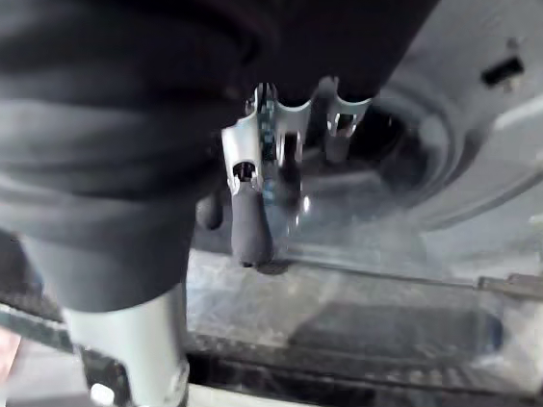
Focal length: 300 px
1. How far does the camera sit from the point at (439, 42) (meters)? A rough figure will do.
Roughly 0.14 m.
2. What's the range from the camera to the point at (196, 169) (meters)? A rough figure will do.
Roughly 0.06 m.
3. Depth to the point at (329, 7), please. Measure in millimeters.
Roughly 69 mm.
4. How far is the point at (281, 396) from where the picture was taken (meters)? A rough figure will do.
Roughly 0.12 m.
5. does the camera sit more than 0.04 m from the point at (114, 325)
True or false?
True.
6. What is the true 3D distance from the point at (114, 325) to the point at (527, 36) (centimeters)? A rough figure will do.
Roughly 19 cm.
